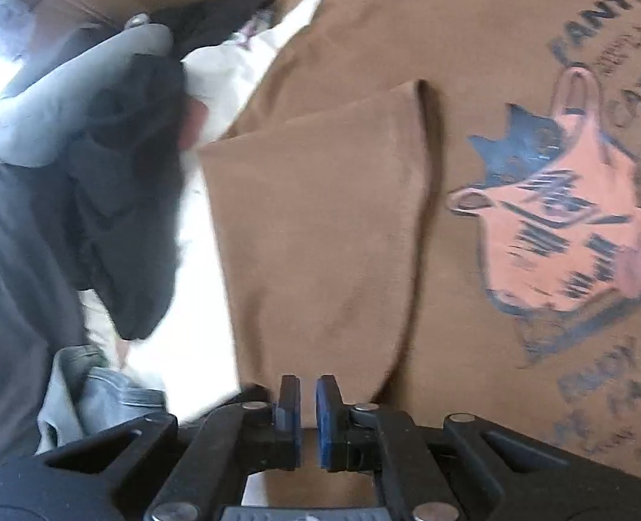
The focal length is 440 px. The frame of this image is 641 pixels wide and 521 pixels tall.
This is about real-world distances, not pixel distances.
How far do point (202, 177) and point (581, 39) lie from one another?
0.979 ft

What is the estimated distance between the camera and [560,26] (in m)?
0.176

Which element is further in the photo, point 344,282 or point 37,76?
point 37,76

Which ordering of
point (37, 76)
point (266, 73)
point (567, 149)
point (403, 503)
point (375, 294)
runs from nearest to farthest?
point (403, 503) → point (567, 149) → point (375, 294) → point (266, 73) → point (37, 76)

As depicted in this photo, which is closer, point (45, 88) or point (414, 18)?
point (414, 18)

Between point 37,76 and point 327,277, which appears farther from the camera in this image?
point 37,76

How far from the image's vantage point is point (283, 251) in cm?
27.4

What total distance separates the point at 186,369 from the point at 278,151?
6.97 inches

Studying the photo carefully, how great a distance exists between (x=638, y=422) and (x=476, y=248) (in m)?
0.103

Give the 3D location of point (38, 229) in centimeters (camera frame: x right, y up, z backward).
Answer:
(-33.3, 4.1, -45.0)

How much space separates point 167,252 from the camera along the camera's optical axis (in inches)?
14.60

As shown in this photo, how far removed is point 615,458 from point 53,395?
1.579 ft

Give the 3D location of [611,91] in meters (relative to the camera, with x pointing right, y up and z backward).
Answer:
(0.128, 0.076, -0.155)

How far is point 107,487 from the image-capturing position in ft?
0.187

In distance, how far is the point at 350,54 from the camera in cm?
28.4

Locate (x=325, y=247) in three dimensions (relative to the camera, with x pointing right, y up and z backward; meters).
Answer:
(0.003, 0.008, -0.252)

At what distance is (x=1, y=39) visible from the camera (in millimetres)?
463

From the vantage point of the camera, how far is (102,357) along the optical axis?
475 millimetres

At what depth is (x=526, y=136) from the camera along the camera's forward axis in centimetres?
18.5

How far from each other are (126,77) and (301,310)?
1.004 feet

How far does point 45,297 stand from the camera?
1.507ft

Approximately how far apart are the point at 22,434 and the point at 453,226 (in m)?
0.514

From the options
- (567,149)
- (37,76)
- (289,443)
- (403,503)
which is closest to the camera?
(403,503)
